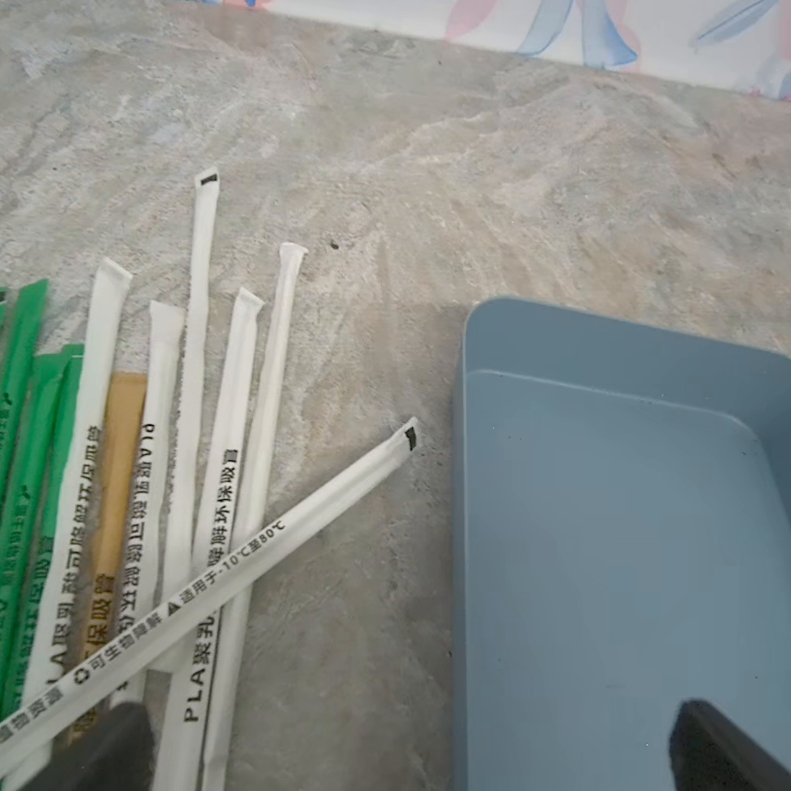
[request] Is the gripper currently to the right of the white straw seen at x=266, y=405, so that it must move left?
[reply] Yes
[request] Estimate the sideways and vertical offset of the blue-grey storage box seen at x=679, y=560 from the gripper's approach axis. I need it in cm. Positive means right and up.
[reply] +10.9, -6.8
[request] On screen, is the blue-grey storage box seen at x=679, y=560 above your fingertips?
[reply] Yes
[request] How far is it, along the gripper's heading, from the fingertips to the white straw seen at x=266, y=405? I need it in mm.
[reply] 142
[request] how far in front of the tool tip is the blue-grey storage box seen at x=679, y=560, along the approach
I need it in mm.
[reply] 116
